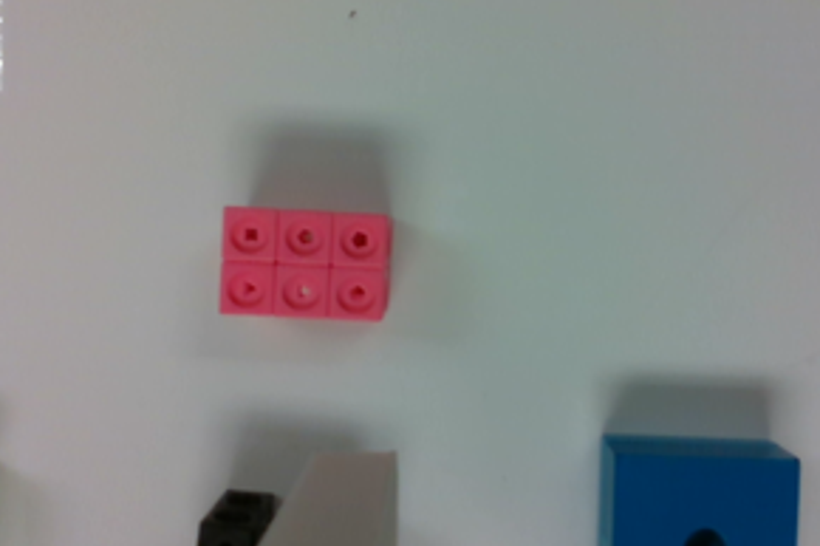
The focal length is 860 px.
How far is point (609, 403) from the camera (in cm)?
34.5
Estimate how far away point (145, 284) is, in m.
0.345
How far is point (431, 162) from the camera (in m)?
0.344
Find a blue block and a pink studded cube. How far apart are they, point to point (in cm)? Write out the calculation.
Blue block: pixel (699, 513), depth ≈ 31.3 cm
Pink studded cube: pixel (301, 287), depth ≈ 31.4 cm
Difference in the image plane ≈ 16.5 cm
Depth difference = 31.4 - 31.3 = 0.1 cm
Straight-line distance = √(difference in the image plane² + depth difference²) = √(16.5² + 0.1²) = 16.5 cm
